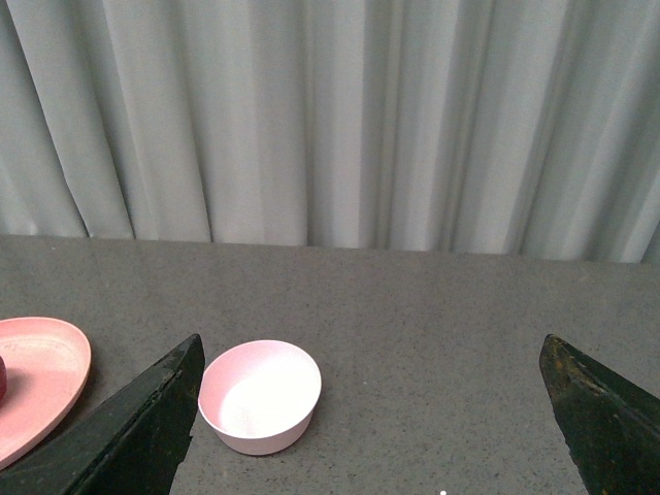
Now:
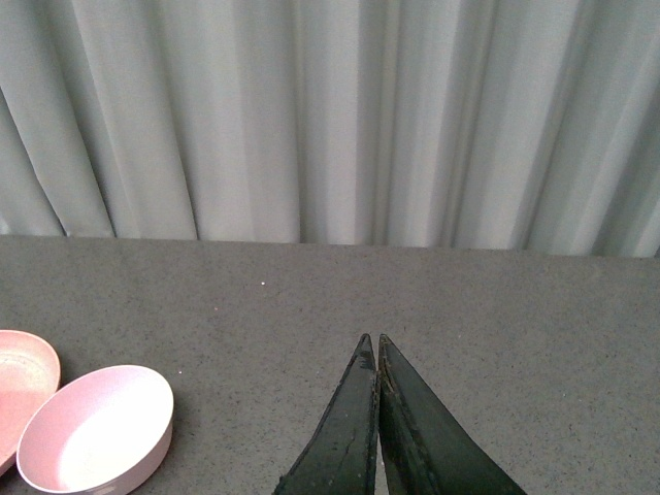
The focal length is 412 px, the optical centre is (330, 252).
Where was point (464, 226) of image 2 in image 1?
[461, 232]
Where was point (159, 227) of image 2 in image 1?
[176, 229]
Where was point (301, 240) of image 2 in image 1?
[308, 243]
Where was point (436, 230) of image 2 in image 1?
[435, 235]
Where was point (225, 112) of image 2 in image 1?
[240, 124]
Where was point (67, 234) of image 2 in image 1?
[90, 235]
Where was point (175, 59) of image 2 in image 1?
[197, 75]
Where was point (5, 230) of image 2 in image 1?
[33, 231]
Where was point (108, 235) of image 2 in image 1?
[128, 237]
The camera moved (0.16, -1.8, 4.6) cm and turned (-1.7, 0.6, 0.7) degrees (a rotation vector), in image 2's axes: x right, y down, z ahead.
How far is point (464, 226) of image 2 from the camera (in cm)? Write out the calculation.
Same point in image 1: (461, 232)
Lens distortion: small
With the camera's turn undone = (461, 232) rotated by (1.7, -0.6, -0.7) degrees = (456, 218)
Shift in x = 456 - 464 = -8 px, too small to triangulate
Depth ~ 70.7 cm
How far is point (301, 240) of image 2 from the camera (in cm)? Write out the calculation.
Same point in image 1: (308, 243)
Lens distortion: small
With the camera's turn undone = (308, 243) rotated by (1.7, -0.6, -0.7) degrees = (303, 231)
Shift in y = 231 - 240 = -9 px, too small to triangulate
Depth ~ 72.9 cm
